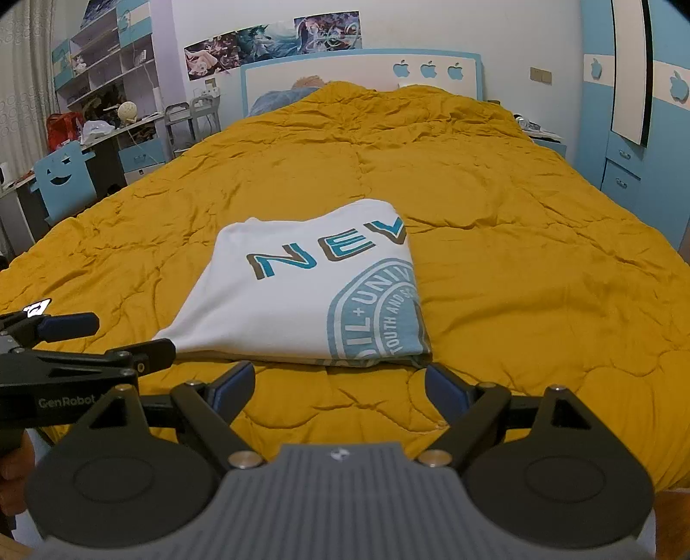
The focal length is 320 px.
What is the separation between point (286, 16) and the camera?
4.786ft

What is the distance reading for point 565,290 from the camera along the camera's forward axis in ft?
0.906

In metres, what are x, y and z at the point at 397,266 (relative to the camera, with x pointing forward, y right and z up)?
(0.308, 0.054, 0.022)

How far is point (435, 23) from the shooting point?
1384mm

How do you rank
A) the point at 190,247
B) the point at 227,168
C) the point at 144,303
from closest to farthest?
1. the point at 144,303
2. the point at 190,247
3. the point at 227,168

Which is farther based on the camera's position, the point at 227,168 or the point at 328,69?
the point at 328,69

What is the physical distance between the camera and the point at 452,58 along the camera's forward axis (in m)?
1.487

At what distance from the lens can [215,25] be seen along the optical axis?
4.897 ft

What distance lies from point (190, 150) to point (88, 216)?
51.4 centimetres

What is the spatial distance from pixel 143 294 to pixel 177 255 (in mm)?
124

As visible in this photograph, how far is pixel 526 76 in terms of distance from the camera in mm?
1469

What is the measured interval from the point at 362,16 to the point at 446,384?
214.2cm

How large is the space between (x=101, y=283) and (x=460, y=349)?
49.3 cm

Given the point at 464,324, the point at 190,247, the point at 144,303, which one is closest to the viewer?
the point at 464,324

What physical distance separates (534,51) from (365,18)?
1.092 m

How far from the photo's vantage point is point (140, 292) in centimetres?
36.3

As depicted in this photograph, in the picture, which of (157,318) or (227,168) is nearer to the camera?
(157,318)

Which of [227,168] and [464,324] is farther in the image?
[227,168]

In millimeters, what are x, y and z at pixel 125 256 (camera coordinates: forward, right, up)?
(462, -370, 56)

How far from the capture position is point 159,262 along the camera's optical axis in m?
0.446

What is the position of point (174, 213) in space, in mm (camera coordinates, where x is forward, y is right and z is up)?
(621, -363, 167)

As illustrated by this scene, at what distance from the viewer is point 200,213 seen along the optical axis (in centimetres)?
60.5

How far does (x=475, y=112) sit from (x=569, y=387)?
4.920 ft
